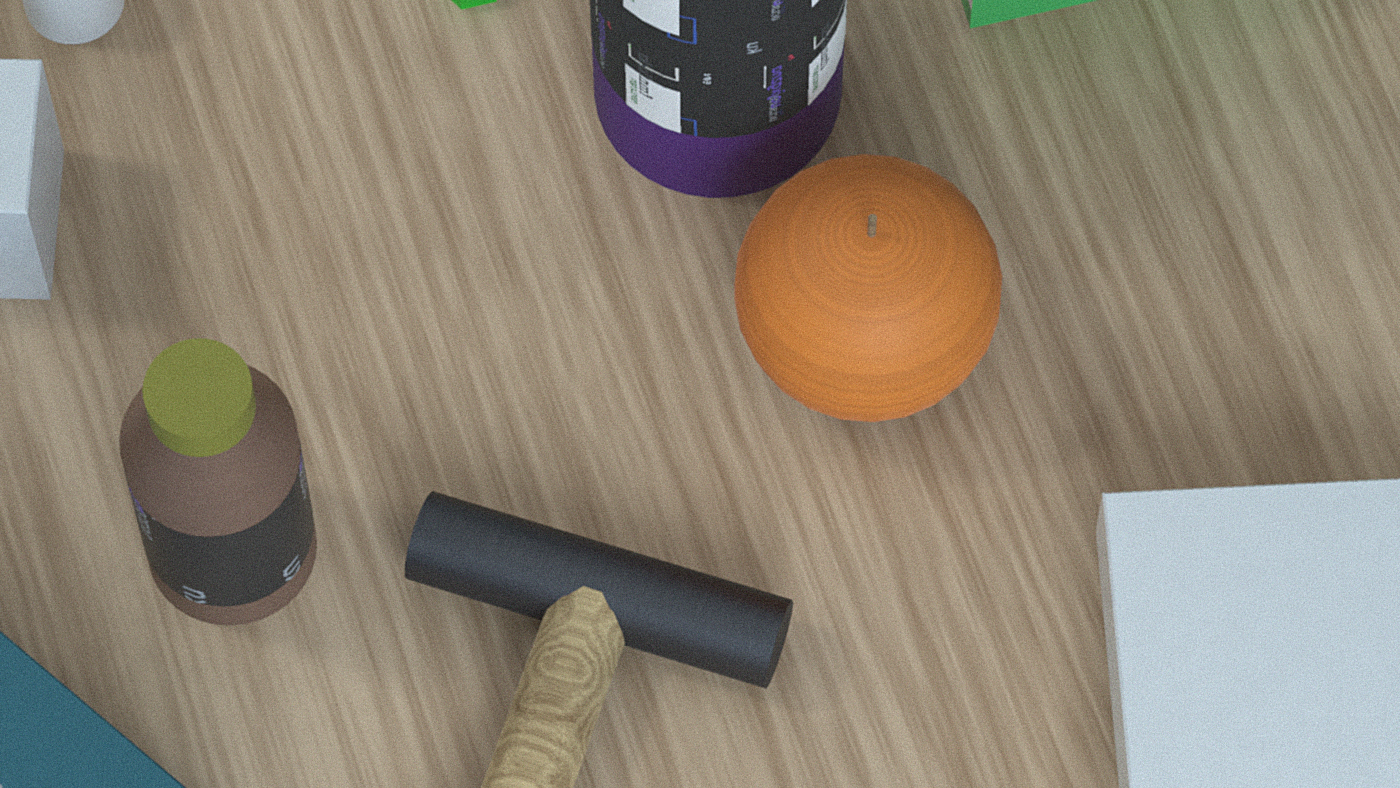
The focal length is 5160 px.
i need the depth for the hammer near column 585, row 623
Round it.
It's about 1.5 meters away.
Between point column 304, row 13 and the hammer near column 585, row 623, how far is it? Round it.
About 0.2 meters apart.
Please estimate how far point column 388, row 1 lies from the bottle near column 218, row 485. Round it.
Somewhere around 0.2 meters.
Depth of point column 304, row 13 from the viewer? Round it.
It's roughly 1.6 meters from the lens.
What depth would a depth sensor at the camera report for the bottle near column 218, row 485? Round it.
Maybe 1.4 meters.
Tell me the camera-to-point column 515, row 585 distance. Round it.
Close to 1.5 meters.
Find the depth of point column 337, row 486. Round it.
1.5 meters or so.
